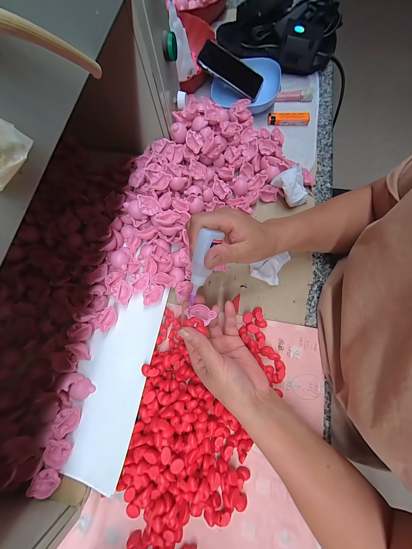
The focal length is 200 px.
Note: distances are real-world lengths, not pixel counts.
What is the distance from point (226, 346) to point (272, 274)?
13.5cm

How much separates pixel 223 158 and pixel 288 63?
0.281 m

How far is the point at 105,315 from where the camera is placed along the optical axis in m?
0.303

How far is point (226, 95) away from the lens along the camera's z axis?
44.5 cm

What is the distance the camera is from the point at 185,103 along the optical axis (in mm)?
355

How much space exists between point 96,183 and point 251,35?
51.8 centimetres

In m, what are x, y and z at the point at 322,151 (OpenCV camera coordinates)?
(0.229, -0.242, 0.391)

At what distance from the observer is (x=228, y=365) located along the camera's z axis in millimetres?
218

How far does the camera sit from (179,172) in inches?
12.94

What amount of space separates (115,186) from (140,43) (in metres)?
0.189

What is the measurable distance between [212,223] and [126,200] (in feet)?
0.727

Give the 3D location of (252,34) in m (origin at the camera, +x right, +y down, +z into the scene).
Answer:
(0.111, -0.569, 0.474)

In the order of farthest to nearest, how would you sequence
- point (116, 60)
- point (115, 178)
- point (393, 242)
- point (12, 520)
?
1. point (115, 178)
2. point (116, 60)
3. point (12, 520)
4. point (393, 242)

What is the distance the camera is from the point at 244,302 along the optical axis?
323 millimetres

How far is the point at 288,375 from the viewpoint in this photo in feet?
0.955

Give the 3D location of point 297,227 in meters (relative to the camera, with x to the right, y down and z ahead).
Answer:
(0.120, -0.062, 0.263)

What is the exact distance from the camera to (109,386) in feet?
0.952

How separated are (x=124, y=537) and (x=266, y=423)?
238 millimetres

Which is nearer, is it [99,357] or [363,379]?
[363,379]

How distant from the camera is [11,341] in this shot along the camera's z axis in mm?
304

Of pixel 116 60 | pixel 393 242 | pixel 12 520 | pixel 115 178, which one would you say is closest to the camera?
pixel 393 242

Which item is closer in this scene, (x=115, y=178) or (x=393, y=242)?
(x=393, y=242)

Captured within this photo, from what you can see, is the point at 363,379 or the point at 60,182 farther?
the point at 60,182
